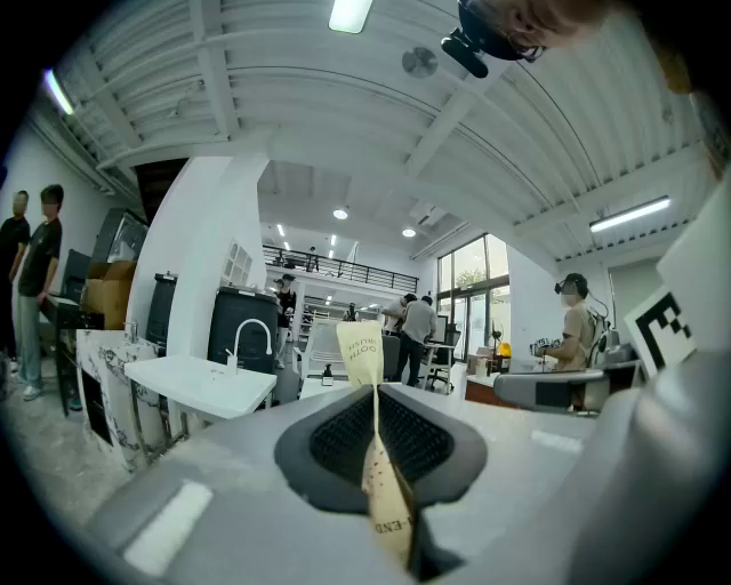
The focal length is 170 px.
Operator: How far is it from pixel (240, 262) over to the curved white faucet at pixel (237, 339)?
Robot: 2.42 metres
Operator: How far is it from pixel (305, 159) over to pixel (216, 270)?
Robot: 1.25 metres
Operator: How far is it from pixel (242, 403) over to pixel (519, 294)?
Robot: 4.87 metres
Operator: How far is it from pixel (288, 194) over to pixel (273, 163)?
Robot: 1.42 metres
